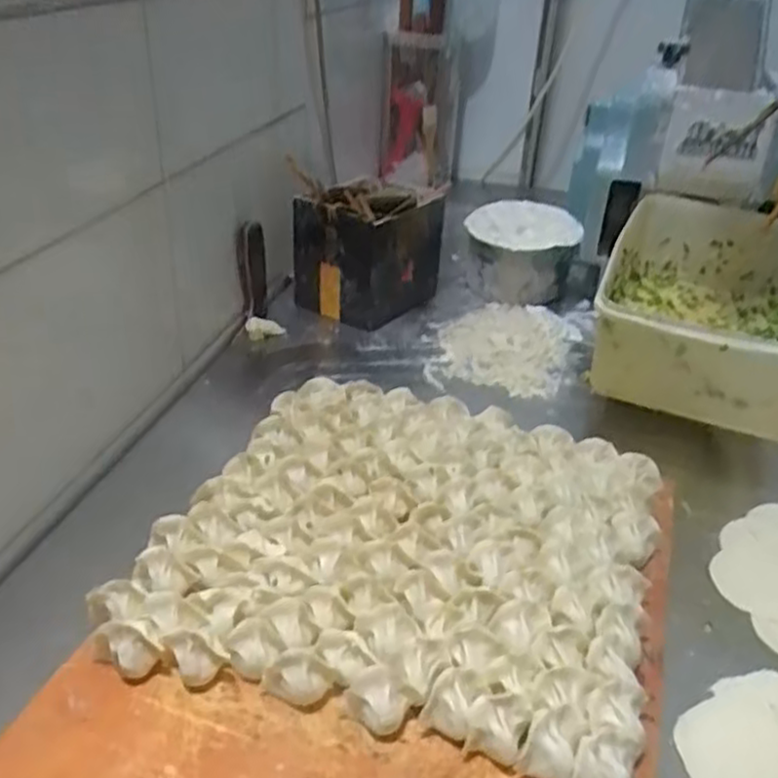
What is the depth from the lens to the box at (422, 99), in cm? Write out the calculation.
Edges: (422, 33), (415, 185)
Physical span across the line of sight ≈ 25.0 cm
Span in pixels = √((422 - 415)² + (185 - 33)²) = 152 px
Focal length ≈ 750 px
Distance from the camera = focal length × physical span / span in pixels = 750 × 25.0 / 152 = 123.4 cm
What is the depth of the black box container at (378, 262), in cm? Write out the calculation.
Edges: (293, 261), (439, 261)
Physical span across the line of sight ≈ 17.7 cm
Span in pixels = 439 - 293 = 146 px
Distance from the camera = focal length × physical span / span in pixels = 750 × 17.7 / 146 = 90.9 cm
